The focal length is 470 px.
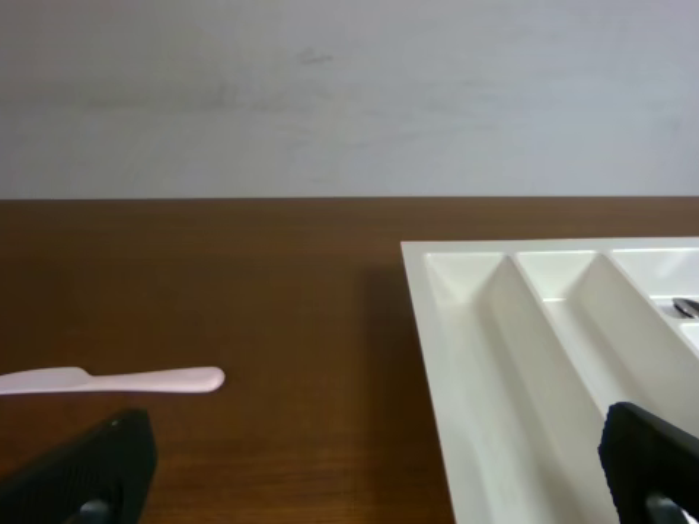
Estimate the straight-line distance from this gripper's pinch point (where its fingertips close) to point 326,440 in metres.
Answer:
0.218

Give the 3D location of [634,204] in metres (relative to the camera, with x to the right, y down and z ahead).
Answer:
(0.370, -0.075, 0.587)

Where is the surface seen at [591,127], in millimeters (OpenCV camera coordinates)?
(301, -167, 564)

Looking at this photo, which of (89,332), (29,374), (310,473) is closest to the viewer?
(310,473)

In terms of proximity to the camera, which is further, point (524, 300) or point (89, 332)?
point (89, 332)

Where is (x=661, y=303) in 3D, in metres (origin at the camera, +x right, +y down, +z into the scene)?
(0.280, 0.037, 0.403)

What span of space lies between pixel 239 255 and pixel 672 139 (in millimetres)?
548

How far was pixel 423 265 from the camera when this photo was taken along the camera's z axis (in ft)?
1.241

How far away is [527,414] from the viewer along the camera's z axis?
0.311m

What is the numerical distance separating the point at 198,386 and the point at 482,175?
428 millimetres

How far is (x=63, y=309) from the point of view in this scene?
0.420m

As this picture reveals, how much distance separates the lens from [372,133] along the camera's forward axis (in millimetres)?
572

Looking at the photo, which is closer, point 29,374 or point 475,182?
point 29,374

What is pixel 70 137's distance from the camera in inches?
22.73

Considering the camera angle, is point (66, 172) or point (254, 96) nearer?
point (254, 96)

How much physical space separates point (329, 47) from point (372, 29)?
50 millimetres

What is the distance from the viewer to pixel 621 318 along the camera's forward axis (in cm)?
35.4

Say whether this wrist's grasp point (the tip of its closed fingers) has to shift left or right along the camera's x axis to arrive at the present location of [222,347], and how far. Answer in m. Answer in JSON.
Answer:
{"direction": "left", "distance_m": 0.104}

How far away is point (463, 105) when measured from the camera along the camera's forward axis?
0.555 metres

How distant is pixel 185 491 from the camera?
0.271 metres

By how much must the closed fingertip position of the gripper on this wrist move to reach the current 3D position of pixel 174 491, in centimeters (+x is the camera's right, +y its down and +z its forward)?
(-10.4, 9.5, 17.7)

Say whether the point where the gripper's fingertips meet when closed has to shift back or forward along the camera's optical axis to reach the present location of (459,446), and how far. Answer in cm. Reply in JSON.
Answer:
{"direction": "forward", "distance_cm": 13.5}

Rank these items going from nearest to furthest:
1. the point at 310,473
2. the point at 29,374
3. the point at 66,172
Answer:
the point at 310,473 < the point at 29,374 < the point at 66,172

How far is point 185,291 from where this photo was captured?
44.0 cm

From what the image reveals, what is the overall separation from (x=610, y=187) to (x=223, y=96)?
0.501m

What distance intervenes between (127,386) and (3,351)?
11.7cm

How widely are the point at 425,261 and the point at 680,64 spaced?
0.425 metres
